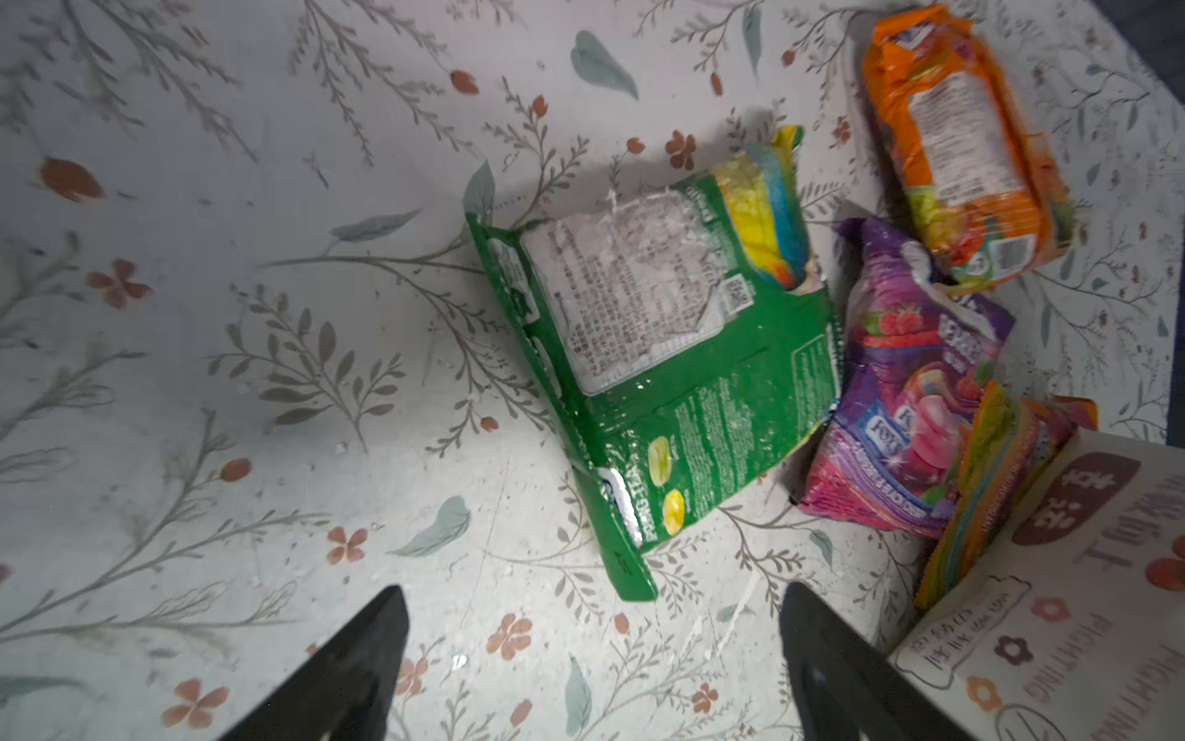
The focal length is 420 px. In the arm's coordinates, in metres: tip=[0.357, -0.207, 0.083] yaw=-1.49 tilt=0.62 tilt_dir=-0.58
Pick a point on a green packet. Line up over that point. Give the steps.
Green packet: pixel (673, 359)
Going straight down, the gripper lands at: (515, 516)
Error right in the image ≈ 0.049 m
Error up in the image ≈ 0.055 m
Image right, in the arm's axes = (cos(yaw), sin(yaw)) = (cos(-1.49), sin(-1.49)) = (0.081, -0.997)
Image up, in the arm's axes = (-sin(yaw), cos(yaw)) = (0.997, 0.081)
Move = error right × image right + error up × image up = 0.049 × (0.081, -0.997) + 0.055 × (0.997, 0.081) = (0.059, -0.044) m
New position = tip + move = (0.357, -0.207) + (0.059, -0.044) = (0.416, -0.251) m
Distance to move = √(0.059² + (-0.044)²) = 0.074 m
Lined up before the move (within 0.02 m)? 0.074 ≥ 0.02, so no
